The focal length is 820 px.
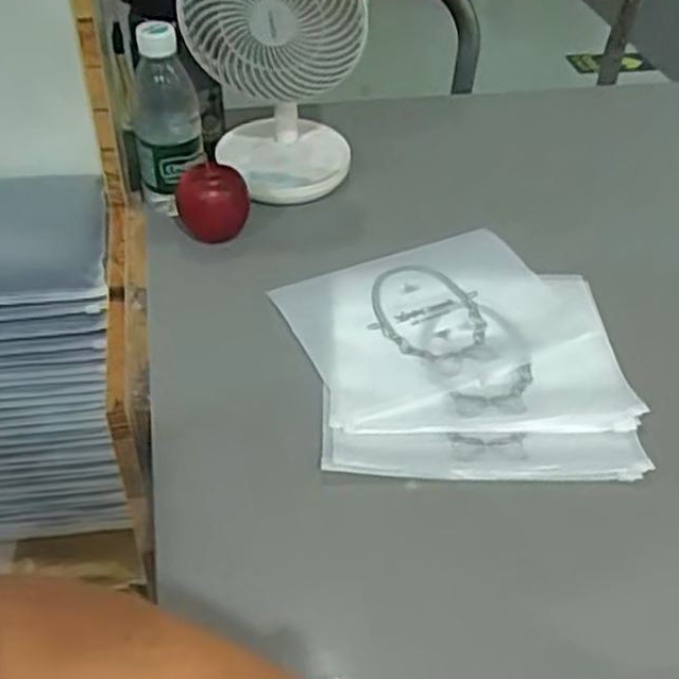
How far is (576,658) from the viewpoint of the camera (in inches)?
19.06

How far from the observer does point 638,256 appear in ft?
3.55

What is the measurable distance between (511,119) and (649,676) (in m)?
0.69

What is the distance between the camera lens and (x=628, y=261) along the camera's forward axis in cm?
108.6

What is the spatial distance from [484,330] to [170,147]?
0.32 metres

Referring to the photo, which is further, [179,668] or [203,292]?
[203,292]

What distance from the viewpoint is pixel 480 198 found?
3.338ft

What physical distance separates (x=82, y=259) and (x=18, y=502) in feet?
1.03

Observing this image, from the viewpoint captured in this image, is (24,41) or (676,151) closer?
(24,41)

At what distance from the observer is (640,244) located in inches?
42.19

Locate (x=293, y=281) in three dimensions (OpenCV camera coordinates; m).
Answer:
(-0.040, -0.052, 0.727)

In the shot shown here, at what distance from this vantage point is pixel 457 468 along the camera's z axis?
22.82 inches

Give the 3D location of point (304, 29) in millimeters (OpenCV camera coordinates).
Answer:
(-29, -260, 680)

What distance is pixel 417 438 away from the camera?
1.943 feet

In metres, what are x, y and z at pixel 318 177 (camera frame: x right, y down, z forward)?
(-0.021, -0.157, 0.794)

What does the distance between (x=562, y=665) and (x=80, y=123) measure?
1.962 ft

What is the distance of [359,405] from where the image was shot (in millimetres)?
612

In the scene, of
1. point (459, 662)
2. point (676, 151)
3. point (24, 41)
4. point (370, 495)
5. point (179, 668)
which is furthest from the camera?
point (676, 151)

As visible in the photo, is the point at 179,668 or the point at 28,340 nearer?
the point at 179,668

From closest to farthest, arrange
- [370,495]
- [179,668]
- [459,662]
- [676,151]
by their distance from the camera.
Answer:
[179,668] → [459,662] → [370,495] → [676,151]

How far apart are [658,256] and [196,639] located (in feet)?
3.01

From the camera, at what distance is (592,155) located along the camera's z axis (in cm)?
100.8

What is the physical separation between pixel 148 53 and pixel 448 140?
1.398ft
